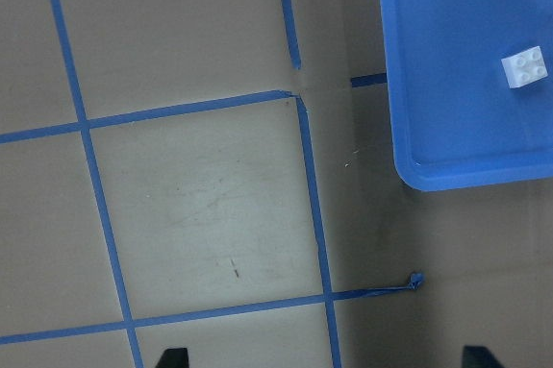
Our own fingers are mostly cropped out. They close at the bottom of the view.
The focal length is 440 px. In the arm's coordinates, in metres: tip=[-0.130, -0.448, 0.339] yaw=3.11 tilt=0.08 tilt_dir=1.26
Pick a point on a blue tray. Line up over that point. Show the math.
Blue tray: pixel (458, 16)
Spot straight below the gripper: (311, 186)
Error right in the image ≈ 0.153 m
Error up in the image ≈ 0.179 m
Image right, in the arm's axes = (cos(yaw), sin(yaw)) = (cos(3.11), sin(3.11)) = (-1.000, 0.032)
Image up, in the arm's axes = (-sin(yaw), cos(yaw)) = (-0.032, -1.000)
Move = error right · image right + error up · image up = 0.153 · (-1.000, 0.032) + 0.179 · (-0.032, -1.000) = (-0.159, -0.174) m
Goal = tip + move = (-0.130, -0.448) + (-0.159, -0.174) = (-0.289, -0.622) m
Distance to move = √((-0.159)² + (-0.174)²) = 0.236 m
Lined up before moving (within 0.02 m)? 0.236 ≥ 0.02, so no
